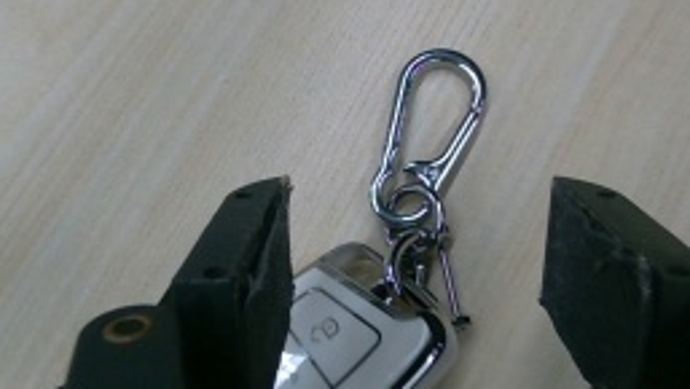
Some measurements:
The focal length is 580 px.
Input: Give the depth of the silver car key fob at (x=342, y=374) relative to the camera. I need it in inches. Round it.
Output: It's roughly 4 in from the lens.
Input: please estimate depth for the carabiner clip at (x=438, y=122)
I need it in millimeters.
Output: That's 142 mm.
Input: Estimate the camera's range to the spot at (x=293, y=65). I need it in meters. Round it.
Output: I'd say 0.15 m.
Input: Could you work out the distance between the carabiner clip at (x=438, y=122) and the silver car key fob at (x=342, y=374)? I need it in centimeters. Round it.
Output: Just about 6 cm.
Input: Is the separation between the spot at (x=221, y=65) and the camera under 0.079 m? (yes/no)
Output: no
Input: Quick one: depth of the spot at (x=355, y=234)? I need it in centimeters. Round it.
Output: I'd say 14 cm.
